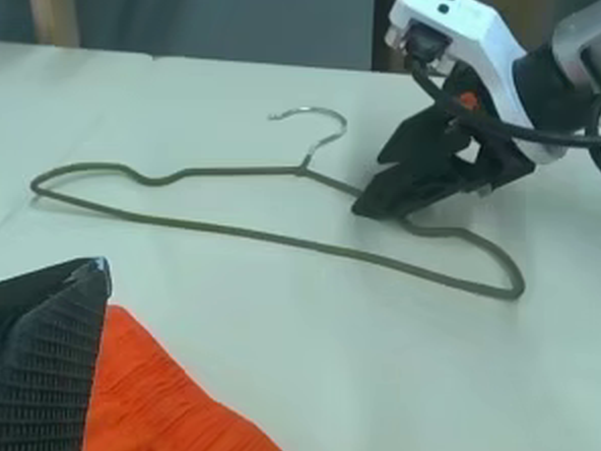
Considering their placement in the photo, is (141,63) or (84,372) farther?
(141,63)

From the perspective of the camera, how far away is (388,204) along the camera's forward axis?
43.4cm

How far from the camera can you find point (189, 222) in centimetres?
44.9

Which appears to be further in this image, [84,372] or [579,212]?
[579,212]

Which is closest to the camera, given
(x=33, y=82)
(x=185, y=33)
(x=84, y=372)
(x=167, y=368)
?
(x=84, y=372)

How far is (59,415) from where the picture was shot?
8.7 centimetres

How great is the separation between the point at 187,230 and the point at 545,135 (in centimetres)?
19.7

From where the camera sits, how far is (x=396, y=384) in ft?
1.12

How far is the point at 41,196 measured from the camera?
0.48 meters

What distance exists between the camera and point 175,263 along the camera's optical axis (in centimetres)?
42.1

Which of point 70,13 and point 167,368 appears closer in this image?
point 167,368

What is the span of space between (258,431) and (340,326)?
0.289ft

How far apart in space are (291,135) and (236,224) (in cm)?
11.2

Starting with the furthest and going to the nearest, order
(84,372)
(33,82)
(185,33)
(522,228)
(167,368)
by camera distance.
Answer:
(185,33) → (33,82) → (522,228) → (167,368) → (84,372)

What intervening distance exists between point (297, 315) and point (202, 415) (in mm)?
92

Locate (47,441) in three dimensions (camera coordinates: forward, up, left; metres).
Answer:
(0.083, -0.022, 0.026)

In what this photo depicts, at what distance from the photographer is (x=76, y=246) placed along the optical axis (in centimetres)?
43.7

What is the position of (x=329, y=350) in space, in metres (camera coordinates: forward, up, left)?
(0.361, -0.056, -0.013)

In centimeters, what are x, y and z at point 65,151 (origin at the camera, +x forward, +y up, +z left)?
(53.0, 4.9, 15.4)

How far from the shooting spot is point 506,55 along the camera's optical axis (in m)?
0.38

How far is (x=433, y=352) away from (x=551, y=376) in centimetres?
5.1

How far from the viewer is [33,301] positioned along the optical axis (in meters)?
0.08

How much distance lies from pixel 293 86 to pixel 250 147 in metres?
0.10
